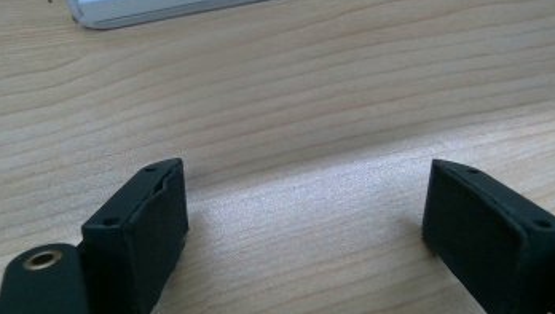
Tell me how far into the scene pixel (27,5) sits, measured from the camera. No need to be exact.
0.15 m.
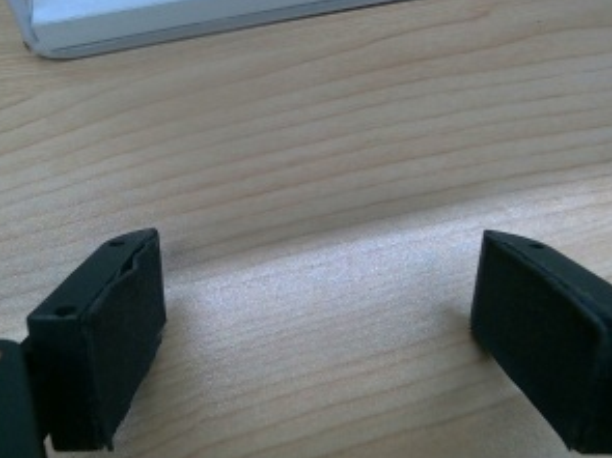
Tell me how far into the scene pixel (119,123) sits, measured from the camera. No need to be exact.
0.13 m.
